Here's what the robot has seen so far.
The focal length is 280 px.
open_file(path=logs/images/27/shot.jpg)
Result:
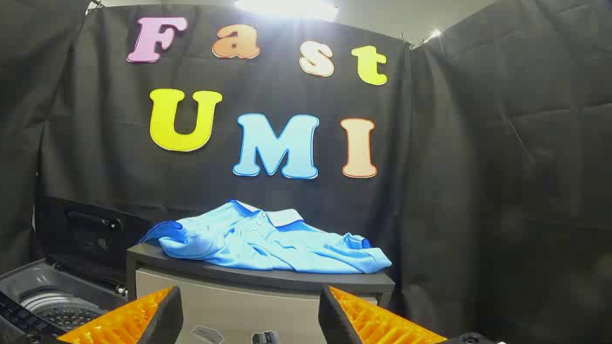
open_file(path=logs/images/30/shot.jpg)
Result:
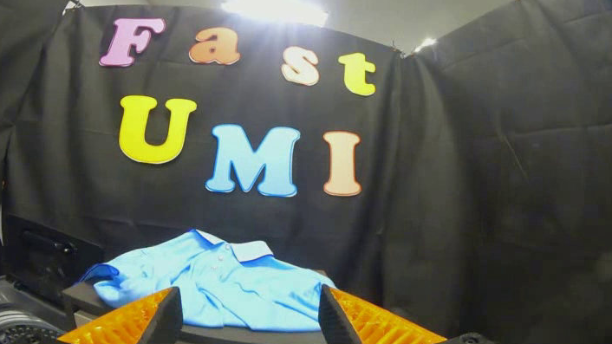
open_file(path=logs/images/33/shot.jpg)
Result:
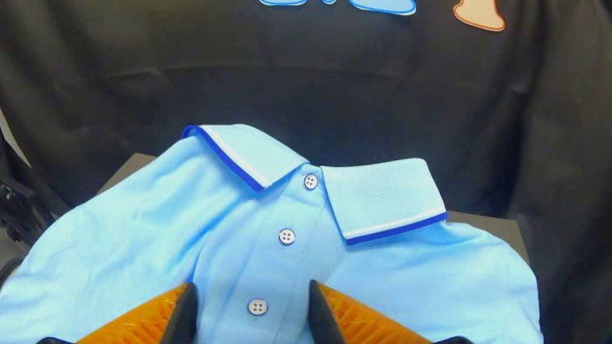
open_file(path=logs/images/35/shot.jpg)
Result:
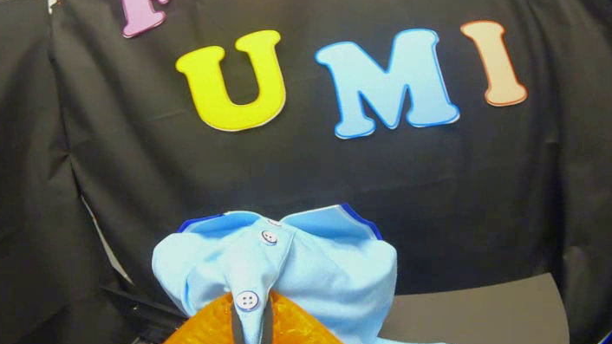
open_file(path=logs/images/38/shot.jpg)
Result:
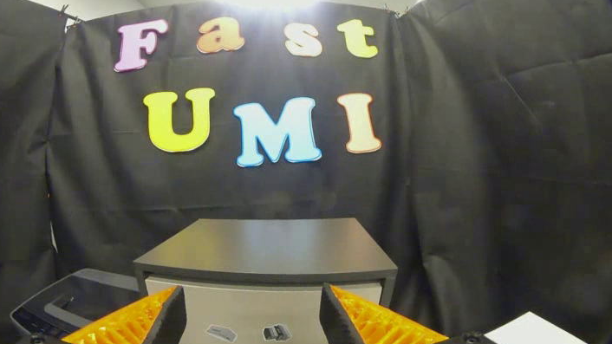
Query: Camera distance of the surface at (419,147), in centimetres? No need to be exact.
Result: That's 115 cm.
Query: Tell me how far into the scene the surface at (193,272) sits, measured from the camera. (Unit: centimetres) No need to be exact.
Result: About 36 cm.
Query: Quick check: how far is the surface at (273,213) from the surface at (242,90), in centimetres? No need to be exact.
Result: Around 63 cm, point to point.
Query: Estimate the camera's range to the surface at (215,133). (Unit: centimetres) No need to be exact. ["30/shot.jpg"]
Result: 108 cm, roughly.
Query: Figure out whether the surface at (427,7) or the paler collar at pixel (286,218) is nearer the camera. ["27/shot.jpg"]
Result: The paler collar at pixel (286,218) sits closer.
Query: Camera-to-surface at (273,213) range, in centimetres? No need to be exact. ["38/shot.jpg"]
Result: It's about 117 cm away.
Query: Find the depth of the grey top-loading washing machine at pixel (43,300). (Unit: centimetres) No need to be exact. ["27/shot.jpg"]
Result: The camera is 44 cm from the grey top-loading washing machine at pixel (43,300).
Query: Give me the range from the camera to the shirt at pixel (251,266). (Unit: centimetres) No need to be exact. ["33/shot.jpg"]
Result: Close to 15 cm.
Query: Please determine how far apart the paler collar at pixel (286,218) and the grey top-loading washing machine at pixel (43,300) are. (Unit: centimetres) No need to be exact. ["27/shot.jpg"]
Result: Somewhere around 73 cm.
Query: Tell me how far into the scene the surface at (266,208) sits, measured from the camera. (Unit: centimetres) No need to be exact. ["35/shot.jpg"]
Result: Depth: 88 cm.
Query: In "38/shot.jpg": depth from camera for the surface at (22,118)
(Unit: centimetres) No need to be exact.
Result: Estimated at 72 cm.
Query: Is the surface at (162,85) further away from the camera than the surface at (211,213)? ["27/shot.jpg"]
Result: Yes
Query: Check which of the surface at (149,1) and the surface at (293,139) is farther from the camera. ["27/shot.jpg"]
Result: The surface at (149,1) sits farther back.
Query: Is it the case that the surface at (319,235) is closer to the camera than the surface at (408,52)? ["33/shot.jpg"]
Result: Yes
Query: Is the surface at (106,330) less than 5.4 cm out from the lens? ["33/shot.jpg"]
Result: No
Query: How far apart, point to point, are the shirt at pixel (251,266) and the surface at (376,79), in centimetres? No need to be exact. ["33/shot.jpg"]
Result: Roughly 64 cm in a straight line.
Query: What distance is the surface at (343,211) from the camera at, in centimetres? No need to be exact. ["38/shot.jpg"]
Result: Looks like 119 cm.
